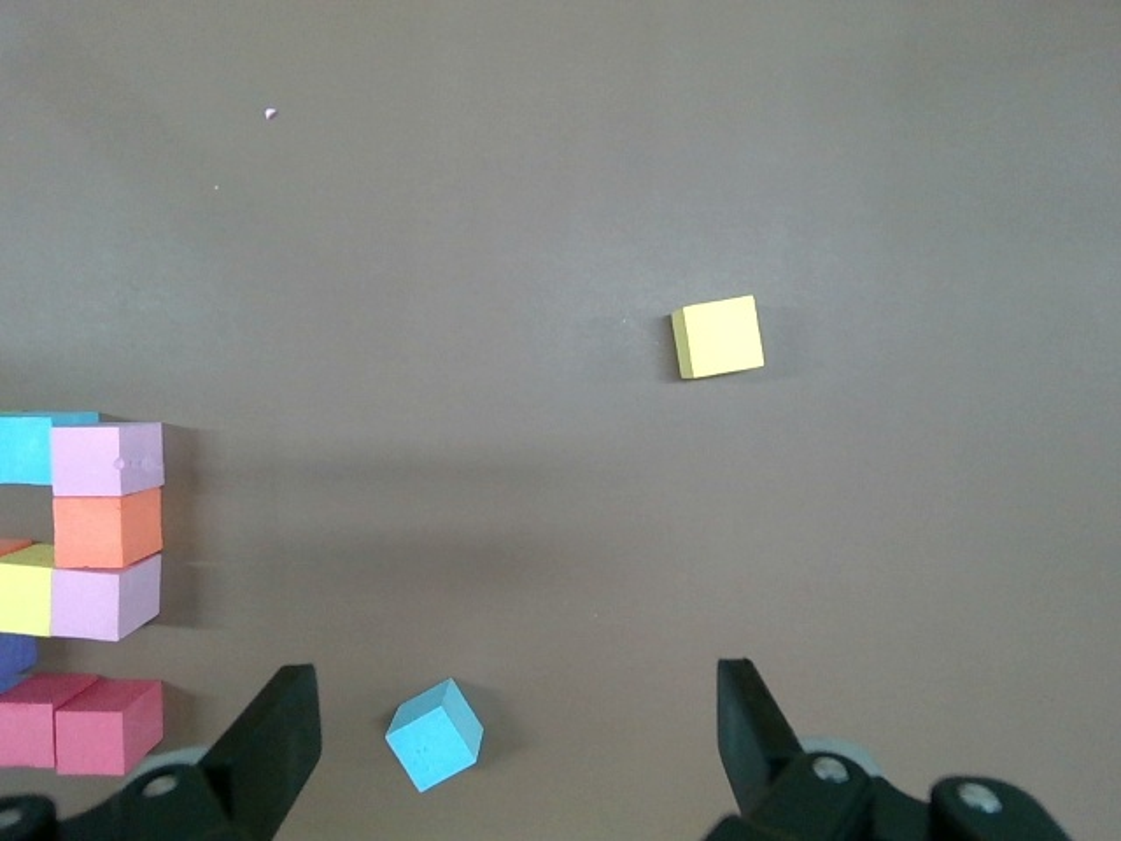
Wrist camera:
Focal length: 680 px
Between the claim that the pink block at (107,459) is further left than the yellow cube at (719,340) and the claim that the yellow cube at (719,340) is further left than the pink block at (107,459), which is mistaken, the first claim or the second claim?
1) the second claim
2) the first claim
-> 1) the second claim
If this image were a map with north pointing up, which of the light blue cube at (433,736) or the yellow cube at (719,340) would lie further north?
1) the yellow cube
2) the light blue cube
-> 1) the yellow cube
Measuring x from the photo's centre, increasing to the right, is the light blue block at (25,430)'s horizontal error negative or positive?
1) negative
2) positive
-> 1) negative
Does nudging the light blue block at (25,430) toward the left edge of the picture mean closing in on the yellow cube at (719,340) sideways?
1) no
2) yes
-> 1) no
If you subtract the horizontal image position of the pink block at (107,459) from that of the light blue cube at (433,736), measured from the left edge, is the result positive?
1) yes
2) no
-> 1) yes
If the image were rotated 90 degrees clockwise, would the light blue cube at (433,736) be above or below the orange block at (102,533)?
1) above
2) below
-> 2) below
